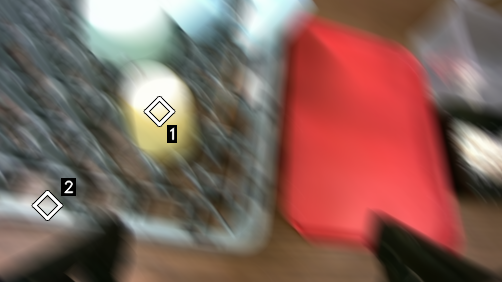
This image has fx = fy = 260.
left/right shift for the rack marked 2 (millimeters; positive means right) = -160
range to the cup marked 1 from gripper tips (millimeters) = 175
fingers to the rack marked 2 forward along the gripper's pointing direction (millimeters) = 84
